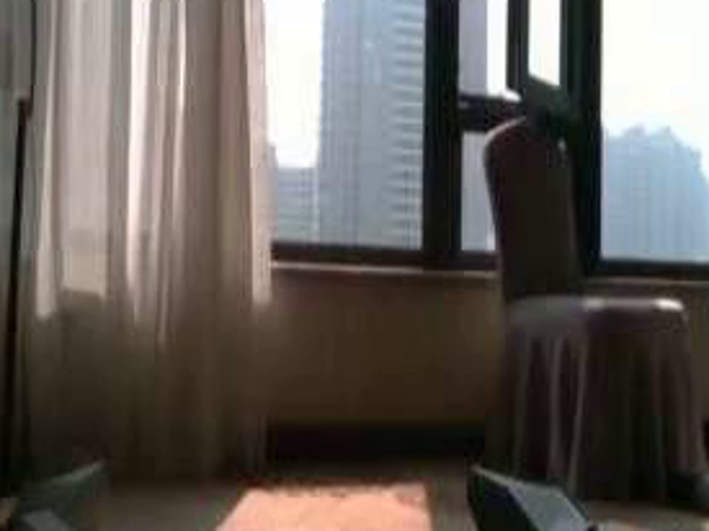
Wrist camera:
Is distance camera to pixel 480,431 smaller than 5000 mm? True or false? true
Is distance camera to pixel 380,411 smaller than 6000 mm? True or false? true
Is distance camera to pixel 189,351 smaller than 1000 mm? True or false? false
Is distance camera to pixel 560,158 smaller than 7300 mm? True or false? true
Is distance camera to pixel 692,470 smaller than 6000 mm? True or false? true
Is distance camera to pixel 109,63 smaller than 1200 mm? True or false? false
